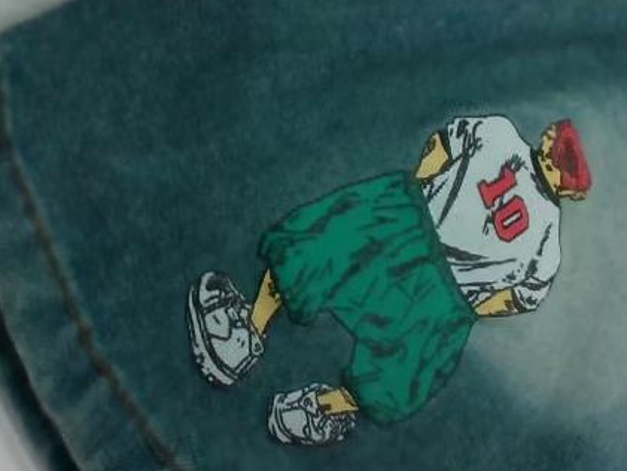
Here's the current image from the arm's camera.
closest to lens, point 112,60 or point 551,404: Point 112,60
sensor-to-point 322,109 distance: 24.7cm
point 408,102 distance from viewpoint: 26.8cm
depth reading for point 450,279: 26.1cm
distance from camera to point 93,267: 19.5cm
